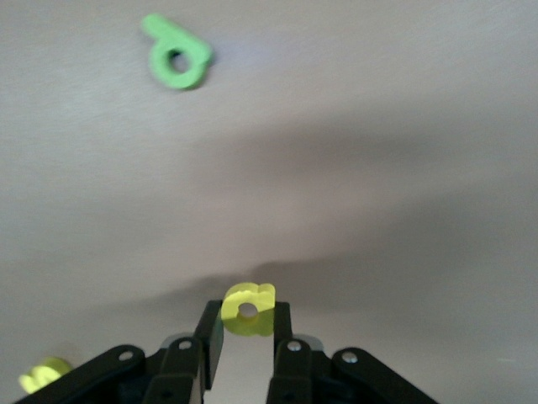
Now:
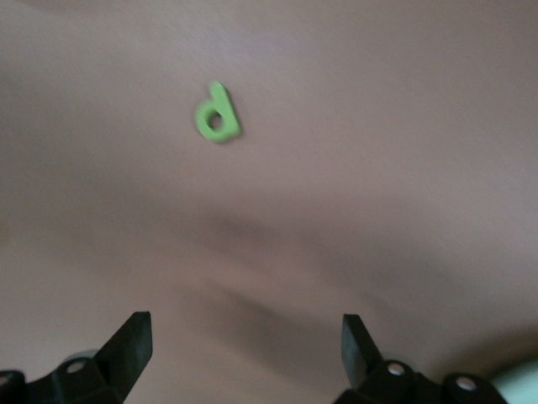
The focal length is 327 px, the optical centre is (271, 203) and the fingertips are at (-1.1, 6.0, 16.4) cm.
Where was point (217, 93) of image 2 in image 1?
[156, 28]
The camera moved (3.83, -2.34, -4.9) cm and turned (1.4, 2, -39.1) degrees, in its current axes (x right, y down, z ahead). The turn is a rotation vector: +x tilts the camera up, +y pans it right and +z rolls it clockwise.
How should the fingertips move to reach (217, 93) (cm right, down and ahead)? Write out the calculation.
Same point in image 1: (156, 28)
Lens distortion: small
Without the rotation = (156, 28) rotated by (-1.4, -2, 39.1) degrees = (279, 0)
Shift in y = 0 − 93 = -93 px
Pixels from centre = 0 − 203 = -203 px
Depth = (focal length × move down − pixels from centre × move ahead) ÷ shift = (327 × (-2.34) − (-203) × (-4.9)) ÷ (-93) = (-765.18 − 994.7) ÷ (-93) = -1759.88 ÷ (-93) = 18.9 cm
Right of the camera = (x − centre x) × depth ÷ focal length = (217 − 271) × 18.9 ÷ 327 = -3.1 cm
Down from the camera = (y − centre y) × depth ÷ focal length = (93 − 203) × 18.9 ÷ 327 = -6.4 cm
From the fingertips = (right, down, depth) − fingertips = (-3.1, -6.4, 18.9) − (-1.1, 6.0, 16.4) = (-2.0, -12.4, 2.5) cm
Would closing now pinch that exact spot? no
